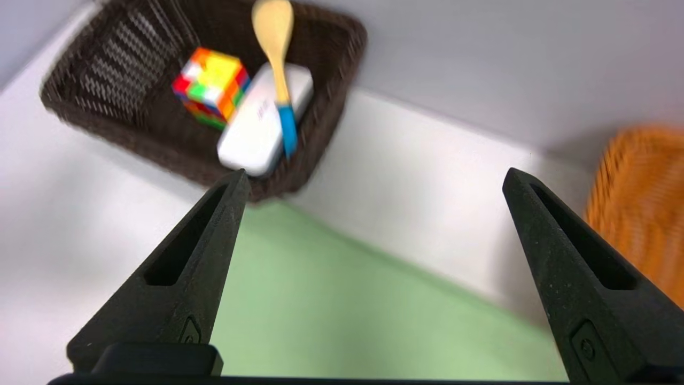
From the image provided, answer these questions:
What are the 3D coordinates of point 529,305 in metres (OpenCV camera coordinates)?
(0.164, 0.098, 0.306)

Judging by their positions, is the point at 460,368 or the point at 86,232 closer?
the point at 460,368

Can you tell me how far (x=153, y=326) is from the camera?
0.204ft

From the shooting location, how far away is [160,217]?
0.384 meters

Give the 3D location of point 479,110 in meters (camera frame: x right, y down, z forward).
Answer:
(0.138, -0.086, 0.355)

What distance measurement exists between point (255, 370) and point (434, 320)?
16.8cm

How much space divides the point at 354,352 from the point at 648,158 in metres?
0.300

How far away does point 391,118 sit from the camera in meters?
0.403

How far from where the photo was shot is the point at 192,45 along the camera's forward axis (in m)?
0.461

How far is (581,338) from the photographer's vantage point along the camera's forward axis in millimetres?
77

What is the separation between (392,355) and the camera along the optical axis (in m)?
0.303

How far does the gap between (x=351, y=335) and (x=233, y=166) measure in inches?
7.77

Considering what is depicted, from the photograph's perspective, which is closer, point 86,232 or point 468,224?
point 468,224

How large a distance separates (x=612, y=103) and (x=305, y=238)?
0.291 meters

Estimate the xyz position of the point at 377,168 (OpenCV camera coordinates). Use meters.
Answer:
(0.036, -0.029, 0.381)

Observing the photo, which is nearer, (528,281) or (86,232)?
(528,281)

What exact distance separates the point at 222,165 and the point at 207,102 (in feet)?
0.237

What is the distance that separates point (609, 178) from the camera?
0.266m

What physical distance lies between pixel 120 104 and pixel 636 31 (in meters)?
0.495

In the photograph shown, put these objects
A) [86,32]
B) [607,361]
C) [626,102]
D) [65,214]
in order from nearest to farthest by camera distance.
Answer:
[607,361] < [626,102] < [86,32] < [65,214]

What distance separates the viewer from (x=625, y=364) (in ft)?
0.208

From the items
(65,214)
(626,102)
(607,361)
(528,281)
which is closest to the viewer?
(607,361)

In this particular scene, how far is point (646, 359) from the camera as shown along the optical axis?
0.060 m
